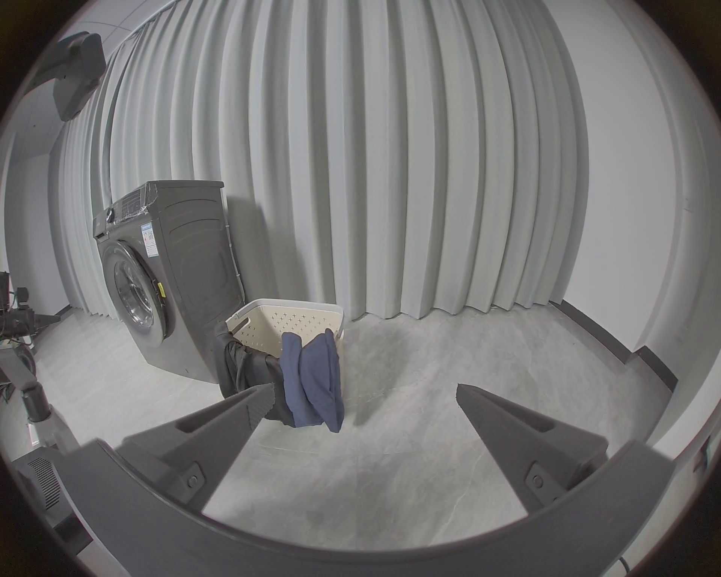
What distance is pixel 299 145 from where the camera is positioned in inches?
30.92

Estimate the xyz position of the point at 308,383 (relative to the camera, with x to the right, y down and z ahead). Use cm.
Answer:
(-11.9, 21.7, 41.3)

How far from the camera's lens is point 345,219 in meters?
0.910

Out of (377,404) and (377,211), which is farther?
(377,211)

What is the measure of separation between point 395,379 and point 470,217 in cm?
87.1

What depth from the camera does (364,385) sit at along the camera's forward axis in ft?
2.448

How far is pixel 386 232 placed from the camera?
0.948 m

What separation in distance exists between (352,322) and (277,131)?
1123 mm

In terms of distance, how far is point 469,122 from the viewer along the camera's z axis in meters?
0.704

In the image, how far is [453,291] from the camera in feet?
3.617

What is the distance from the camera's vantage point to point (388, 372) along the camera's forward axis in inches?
31.73

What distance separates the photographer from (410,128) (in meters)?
0.775

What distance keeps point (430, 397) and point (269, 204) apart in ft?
3.684

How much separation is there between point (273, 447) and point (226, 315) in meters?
0.598

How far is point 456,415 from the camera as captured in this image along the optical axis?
587 millimetres

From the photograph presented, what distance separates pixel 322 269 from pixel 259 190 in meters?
0.528

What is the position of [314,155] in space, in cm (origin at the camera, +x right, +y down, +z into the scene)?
(-21.4, -61.9, 79.2)

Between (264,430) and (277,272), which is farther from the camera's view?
(277,272)

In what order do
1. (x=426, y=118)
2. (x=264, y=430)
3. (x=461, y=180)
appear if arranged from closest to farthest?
1. (x=264, y=430)
2. (x=426, y=118)
3. (x=461, y=180)

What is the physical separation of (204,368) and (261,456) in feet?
1.420

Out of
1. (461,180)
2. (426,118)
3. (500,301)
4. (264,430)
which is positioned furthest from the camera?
(500,301)

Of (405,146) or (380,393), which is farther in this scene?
(405,146)

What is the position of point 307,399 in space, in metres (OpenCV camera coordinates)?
(-0.126, 0.263, 0.417)
